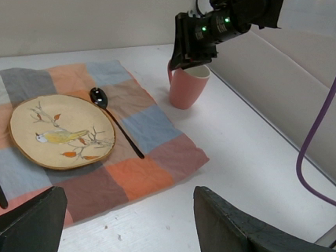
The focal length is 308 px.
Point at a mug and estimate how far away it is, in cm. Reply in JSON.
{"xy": [188, 85], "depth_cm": 71.1}
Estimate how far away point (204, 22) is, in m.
0.57
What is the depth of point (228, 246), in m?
0.09
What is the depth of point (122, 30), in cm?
84.9
